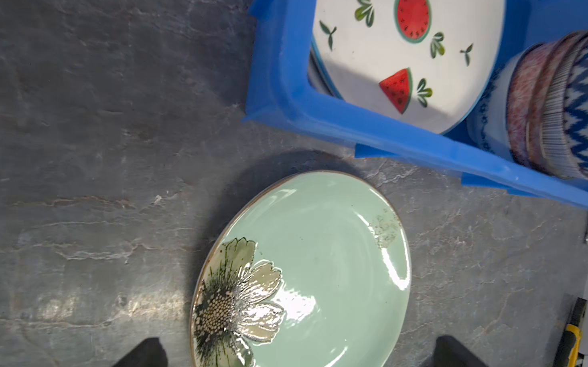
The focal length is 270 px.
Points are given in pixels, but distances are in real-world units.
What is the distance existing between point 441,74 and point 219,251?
0.723ft

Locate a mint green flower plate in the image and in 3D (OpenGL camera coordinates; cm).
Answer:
(315, 305), at (1.8, -9.8, -22.8)

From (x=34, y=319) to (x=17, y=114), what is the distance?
0.11 metres

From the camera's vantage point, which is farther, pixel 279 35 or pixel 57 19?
pixel 57 19

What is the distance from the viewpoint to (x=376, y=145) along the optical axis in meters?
0.14

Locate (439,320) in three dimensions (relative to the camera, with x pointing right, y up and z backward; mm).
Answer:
(175, -155, -319)

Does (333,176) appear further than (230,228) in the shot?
Yes

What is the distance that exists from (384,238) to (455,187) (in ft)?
0.42

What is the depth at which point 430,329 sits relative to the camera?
313 millimetres

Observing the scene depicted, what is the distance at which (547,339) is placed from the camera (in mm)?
469

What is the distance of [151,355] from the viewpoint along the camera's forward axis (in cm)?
8.5

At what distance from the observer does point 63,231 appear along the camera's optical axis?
0.505ft

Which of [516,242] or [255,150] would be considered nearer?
[255,150]

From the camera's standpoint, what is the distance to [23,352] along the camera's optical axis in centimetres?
14.8

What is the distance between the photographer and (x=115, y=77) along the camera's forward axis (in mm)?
163

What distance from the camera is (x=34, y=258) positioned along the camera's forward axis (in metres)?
0.15

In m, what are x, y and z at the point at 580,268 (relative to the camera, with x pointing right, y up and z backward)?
(0.548, -0.153, -0.512)

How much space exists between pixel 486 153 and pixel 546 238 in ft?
1.32
